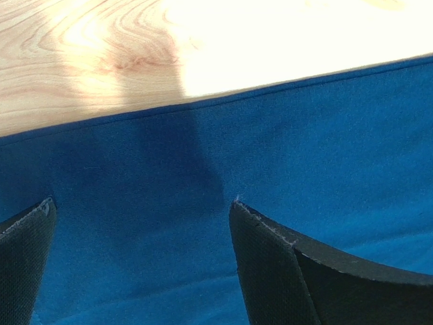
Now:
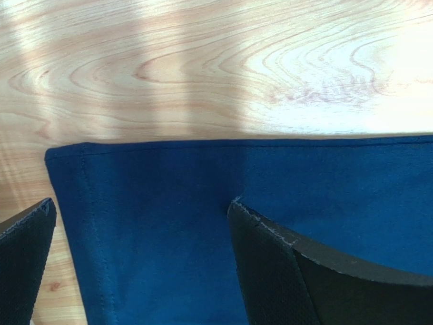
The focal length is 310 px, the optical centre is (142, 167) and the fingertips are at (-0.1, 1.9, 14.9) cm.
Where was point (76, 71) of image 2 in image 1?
out of view
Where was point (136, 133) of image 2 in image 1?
out of view
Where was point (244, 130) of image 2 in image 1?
[85, 108]
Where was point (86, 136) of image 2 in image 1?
out of view
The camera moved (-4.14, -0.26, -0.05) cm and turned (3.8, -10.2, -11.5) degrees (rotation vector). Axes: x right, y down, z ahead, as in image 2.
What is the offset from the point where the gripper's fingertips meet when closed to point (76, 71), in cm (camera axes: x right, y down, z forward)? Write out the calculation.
In image 1: out of view, so can't triangulate
Estimated depth ≈ 14.1 cm
Right of the camera = (x - centre x) * depth / focal length = (76 - 142) * 14.1 / 310 = -3.0 cm
Down from the camera = (y - centre y) * depth / focal length = (71 - 167) * 14.1 / 310 = -4.4 cm
From the fingertips = (right, down, depth) - fingertips = (-3.0, -4.4, 14.1) - (-0.1, 1.9, 14.9) = (-2.9, -6.3, -0.8) cm
Would the fingertips close on that exact spot? no
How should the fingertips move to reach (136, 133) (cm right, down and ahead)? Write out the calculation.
In image 1: out of view, so can't triangulate
Estimated depth ≈ 14.7 cm
Right of the camera = (x - centre x) * depth / focal length = (136 - 142) * 14.7 / 310 = -0.3 cm
Down from the camera = (y - centre y) * depth / focal length = (133 - 167) * 14.7 / 310 = -1.6 cm
From the fingertips = (right, down, depth) - fingertips = (-0.3, -1.6, 14.7) - (-0.1, 1.9, 14.9) = (-0.2, -3.5, -0.2) cm
Would the fingertips close on that exact spot? no
